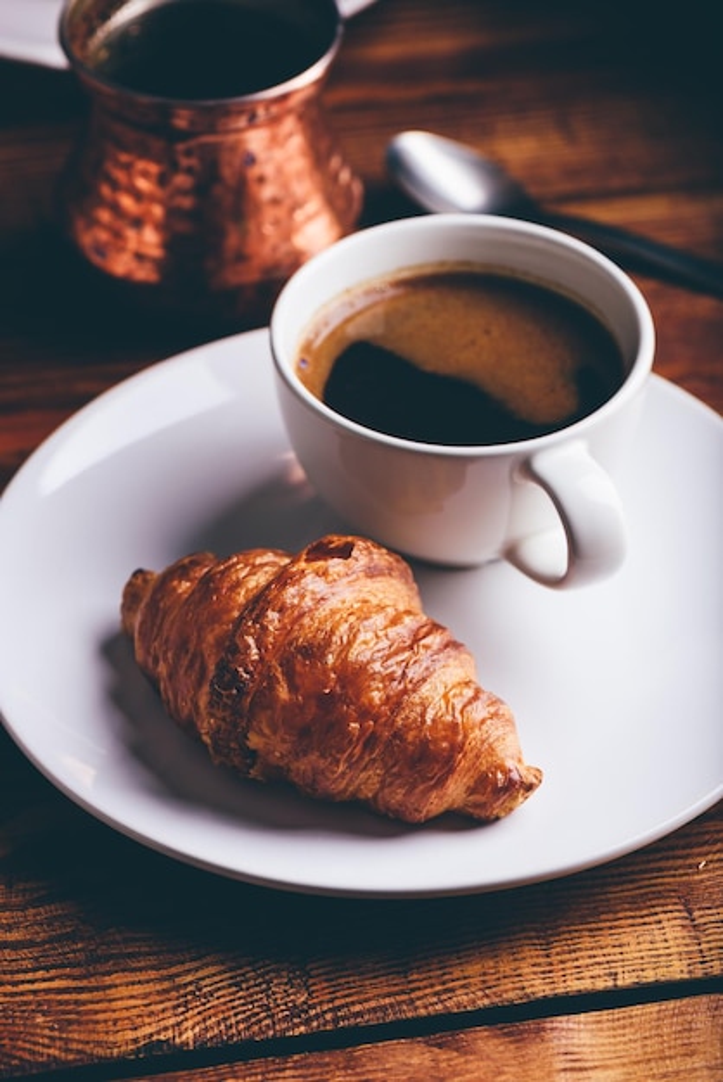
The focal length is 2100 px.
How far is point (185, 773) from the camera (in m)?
0.460
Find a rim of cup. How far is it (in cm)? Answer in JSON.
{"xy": [457, 230], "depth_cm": 52.8}
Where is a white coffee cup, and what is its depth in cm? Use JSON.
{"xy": [474, 481], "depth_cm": 47.1}
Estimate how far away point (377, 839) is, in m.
0.445
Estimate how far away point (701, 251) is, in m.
0.622
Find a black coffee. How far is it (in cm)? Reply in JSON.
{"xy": [460, 360], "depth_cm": 51.8}
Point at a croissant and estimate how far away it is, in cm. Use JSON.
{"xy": [326, 678], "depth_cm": 44.6}
